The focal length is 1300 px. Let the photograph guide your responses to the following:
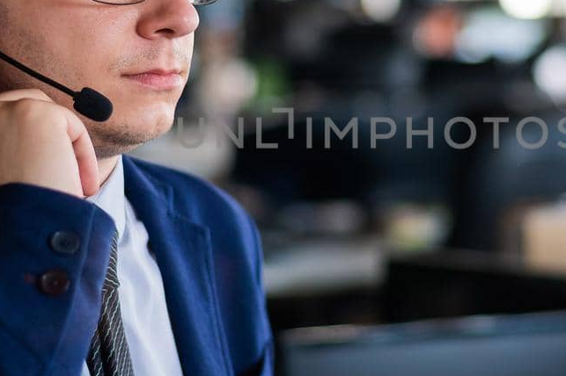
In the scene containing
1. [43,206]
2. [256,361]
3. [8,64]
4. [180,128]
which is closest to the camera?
[43,206]

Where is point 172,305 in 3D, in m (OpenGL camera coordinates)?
(-0.10, -0.11, -1.24)

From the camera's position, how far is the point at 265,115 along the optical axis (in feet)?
13.7

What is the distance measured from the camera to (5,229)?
91cm

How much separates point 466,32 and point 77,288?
8991mm

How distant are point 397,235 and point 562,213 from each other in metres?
1.94

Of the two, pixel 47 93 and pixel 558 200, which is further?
pixel 558 200

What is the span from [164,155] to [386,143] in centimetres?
137

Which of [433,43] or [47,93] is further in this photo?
[433,43]

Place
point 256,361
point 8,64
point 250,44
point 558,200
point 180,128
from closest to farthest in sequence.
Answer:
point 8,64, point 256,361, point 180,128, point 558,200, point 250,44

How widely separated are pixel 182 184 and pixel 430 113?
158 inches

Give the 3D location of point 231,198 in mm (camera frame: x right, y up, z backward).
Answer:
(-56, -12, -1452)

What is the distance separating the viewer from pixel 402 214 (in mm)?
4619

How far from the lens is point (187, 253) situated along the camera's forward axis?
1.30 meters

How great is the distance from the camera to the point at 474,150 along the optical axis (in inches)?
165

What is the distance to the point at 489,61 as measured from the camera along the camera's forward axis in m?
7.65

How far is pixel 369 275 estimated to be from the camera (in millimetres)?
3614

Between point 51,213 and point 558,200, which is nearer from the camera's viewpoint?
point 51,213

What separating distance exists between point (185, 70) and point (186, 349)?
267mm

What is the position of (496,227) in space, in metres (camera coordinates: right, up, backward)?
(0.65, -0.12, -3.93)

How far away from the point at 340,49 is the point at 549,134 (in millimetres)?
4443

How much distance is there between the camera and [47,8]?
3.54ft

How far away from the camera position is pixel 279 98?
264 inches
